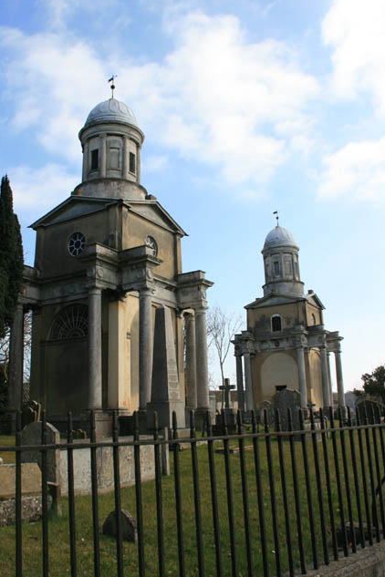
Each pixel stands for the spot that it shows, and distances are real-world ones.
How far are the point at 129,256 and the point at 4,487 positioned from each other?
14.9 metres

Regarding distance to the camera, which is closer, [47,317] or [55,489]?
[55,489]

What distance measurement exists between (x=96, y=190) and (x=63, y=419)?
11.0 metres

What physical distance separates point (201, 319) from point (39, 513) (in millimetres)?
17125

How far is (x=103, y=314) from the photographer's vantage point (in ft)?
68.7

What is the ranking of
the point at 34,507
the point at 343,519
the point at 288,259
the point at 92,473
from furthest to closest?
the point at 288,259
the point at 34,507
the point at 343,519
the point at 92,473

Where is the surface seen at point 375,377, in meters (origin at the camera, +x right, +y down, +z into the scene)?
(15.52, 7.58, 43.24)

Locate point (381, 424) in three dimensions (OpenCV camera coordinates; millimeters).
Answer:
(1868, 1341, 5034)

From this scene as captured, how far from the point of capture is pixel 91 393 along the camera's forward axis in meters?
18.7

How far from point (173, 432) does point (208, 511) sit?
3854 millimetres

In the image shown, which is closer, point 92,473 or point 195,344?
point 92,473

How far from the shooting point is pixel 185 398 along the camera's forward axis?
24.8m

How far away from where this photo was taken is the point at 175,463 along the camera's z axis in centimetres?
314

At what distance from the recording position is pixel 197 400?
74.1ft

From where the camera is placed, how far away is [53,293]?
73.5 ft

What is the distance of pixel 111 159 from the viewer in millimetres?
25396

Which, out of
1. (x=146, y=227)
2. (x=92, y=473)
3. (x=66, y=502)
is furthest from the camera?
(x=146, y=227)

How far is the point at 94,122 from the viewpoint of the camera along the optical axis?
2580 centimetres

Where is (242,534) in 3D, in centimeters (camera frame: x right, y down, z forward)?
(55, 272, 562)

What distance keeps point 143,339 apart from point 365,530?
1459cm

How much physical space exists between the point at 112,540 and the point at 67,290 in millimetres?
17418

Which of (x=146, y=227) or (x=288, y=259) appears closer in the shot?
(x=146, y=227)

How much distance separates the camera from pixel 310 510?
143 inches
